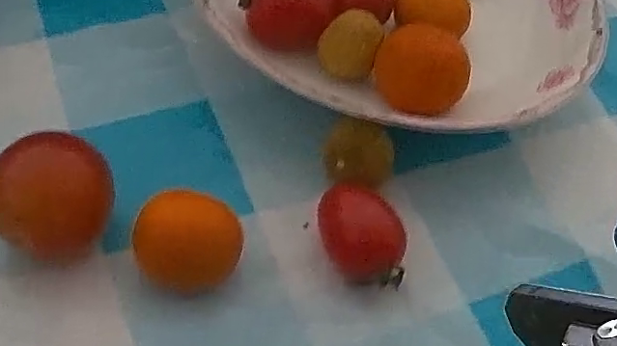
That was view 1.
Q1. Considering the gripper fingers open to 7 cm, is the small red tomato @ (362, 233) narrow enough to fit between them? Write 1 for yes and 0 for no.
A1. 1

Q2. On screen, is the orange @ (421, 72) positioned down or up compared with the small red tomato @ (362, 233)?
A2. up

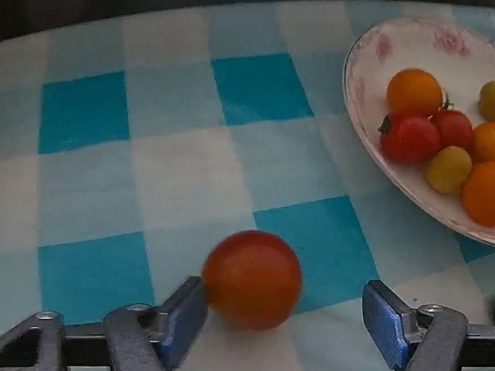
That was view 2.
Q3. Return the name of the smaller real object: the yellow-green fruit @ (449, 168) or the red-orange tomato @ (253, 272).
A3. the yellow-green fruit

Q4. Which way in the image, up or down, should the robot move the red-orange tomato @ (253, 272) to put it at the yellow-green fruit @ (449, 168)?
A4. up

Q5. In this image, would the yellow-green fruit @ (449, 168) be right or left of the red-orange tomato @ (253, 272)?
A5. right

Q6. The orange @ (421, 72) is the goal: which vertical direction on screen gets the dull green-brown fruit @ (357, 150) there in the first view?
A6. up

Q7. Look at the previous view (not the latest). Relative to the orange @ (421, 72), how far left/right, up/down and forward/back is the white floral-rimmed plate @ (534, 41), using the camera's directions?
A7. 6.6 cm to the right, then 2.7 cm up, then 3.7 cm forward

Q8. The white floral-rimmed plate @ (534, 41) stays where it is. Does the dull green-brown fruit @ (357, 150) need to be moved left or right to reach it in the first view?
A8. right

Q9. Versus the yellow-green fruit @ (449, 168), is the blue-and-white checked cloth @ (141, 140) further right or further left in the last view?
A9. left

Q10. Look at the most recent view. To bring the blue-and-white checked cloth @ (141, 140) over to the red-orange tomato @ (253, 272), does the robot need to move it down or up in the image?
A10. down

